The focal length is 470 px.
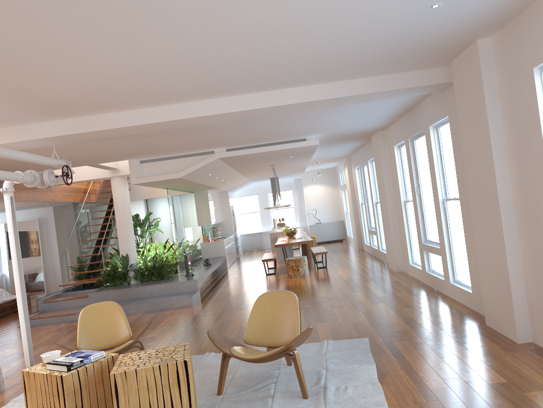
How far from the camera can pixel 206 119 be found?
17.7 feet

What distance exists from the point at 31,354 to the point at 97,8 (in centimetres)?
449

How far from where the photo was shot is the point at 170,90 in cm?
464

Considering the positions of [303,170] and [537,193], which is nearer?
[537,193]

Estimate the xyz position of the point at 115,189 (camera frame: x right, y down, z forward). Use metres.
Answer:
(-3.17, -0.29, 9.56)

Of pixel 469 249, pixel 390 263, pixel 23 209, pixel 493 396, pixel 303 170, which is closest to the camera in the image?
pixel 493 396

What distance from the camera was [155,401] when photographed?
10.8 ft

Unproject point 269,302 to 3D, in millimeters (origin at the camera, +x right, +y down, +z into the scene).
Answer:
(-17, 921, 4405)

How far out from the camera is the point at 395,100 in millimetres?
6159

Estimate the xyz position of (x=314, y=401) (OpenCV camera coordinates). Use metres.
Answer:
(0.33, 1.51, 3.59)

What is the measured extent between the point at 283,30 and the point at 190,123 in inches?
92.3

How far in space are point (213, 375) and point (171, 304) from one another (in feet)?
13.0

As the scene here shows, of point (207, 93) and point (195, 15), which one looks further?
point (207, 93)

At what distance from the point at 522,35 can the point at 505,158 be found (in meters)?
1.07

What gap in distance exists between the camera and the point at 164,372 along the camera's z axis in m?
3.32

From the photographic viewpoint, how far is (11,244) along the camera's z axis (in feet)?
18.1

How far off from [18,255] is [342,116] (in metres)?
4.65

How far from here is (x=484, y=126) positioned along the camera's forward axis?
4392mm

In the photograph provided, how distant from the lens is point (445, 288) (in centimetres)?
656

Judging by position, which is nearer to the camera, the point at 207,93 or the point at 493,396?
the point at 493,396

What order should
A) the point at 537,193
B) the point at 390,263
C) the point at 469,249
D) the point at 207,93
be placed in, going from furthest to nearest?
1. the point at 390,263
2. the point at 469,249
3. the point at 207,93
4. the point at 537,193

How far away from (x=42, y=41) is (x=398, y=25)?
259 centimetres

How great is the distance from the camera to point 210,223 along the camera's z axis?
13.2m
